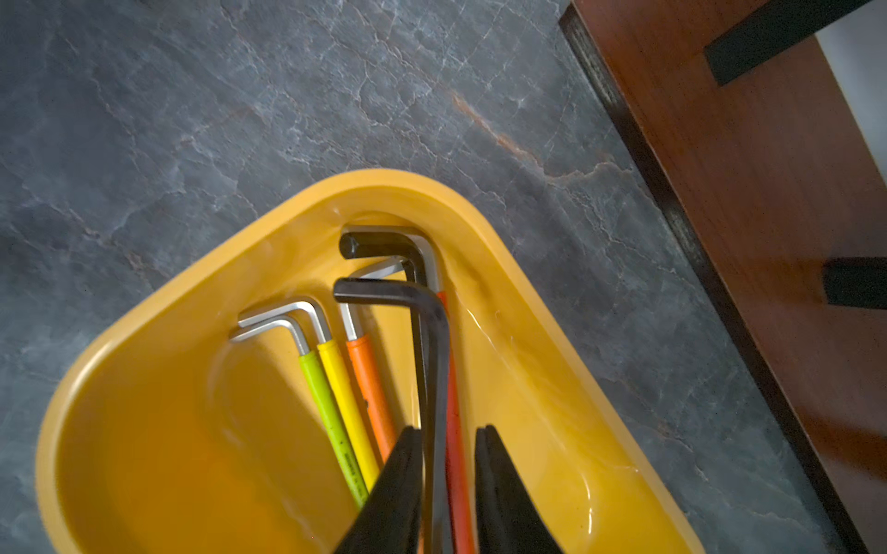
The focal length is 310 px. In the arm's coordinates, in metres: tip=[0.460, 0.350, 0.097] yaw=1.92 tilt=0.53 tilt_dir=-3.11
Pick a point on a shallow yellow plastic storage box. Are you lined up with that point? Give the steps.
Shallow yellow plastic storage box: pixel (186, 458)
Spot straight below the gripper: (426, 395)
Offset right in the image ≈ -0.101 m
Offset up in the image ≈ -0.023 m
Image right, in the arm's axes = (cos(yaw), sin(yaw)) = (cos(1.92), sin(1.92)) = (-0.342, 0.940)
Image up, in the arm's axes = (-sin(yaw), cos(yaw)) = (-0.940, -0.342)
Move = offset right × image right + offset up × image up = -0.101 × (-0.342, 0.940) + (-0.023) × (-0.940, -0.342) = (0.056, -0.087) m
Goal = tip + move = (0.460, 0.350) + (0.056, -0.087) = (0.516, 0.263) m
Length of the move = √(0.056² + (-0.087)²) = 0.103 m
Lined up (within 0.02 m)? 0.103 ≥ 0.02, so no
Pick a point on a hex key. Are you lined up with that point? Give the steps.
Hex key: pixel (358, 291)
Spot straight below the gripper: (426, 395)
Offset right in the image ≈ -0.030 m
Offset up in the image ≈ 0.044 m
Image right, in the arm's axes = (cos(yaw), sin(yaw)) = (cos(1.92), sin(1.92)) = (-0.342, 0.940)
Image up, in the arm's axes = (-sin(yaw), cos(yaw)) = (-0.940, -0.342)
Move = offset right × image right + offset up × image up = -0.030 × (-0.342, 0.940) + 0.044 × (-0.940, -0.342) = (-0.031, -0.043) m
Goal = tip + move = (0.460, 0.350) + (-0.031, -0.043) = (0.429, 0.307) m
Length of the move = √((-0.031)² + (-0.043)²) = 0.053 m
Lined up (within 0.02 m)? 0.053 ≥ 0.02, so no
